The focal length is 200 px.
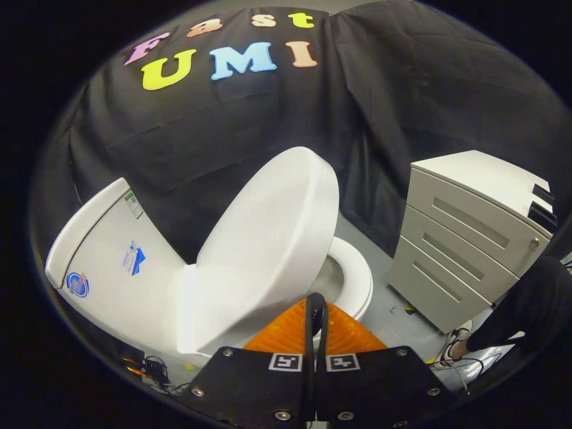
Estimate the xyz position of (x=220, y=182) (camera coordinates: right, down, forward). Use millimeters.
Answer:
(-326, -181, 910)

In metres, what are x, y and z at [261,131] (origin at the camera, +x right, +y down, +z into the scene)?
(-0.134, -0.465, 0.886)

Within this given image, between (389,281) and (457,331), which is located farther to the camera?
(389,281)

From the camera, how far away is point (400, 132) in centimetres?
75.2

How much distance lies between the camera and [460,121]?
45.6 cm

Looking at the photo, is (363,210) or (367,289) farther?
(363,210)

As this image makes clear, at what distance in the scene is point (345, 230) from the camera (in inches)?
39.89

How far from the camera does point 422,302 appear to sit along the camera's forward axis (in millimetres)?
440

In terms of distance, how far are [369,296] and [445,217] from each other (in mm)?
244

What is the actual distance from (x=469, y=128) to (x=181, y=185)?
1.300 m

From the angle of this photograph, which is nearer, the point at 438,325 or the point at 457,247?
the point at 457,247

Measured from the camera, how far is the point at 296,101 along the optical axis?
2.876 ft

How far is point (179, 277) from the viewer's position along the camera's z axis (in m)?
0.358

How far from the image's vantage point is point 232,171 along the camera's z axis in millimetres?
913

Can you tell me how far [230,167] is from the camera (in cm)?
90.1

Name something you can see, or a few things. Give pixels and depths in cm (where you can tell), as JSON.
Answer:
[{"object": "toilet lid", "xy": [266, 251]}, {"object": "drawer cabinet", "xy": [469, 238], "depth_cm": 24.9}, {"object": "seat ring", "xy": [357, 280]}, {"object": "cistern", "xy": [111, 268]}]

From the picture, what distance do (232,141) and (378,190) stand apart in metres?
0.817

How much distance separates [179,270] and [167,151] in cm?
67.4
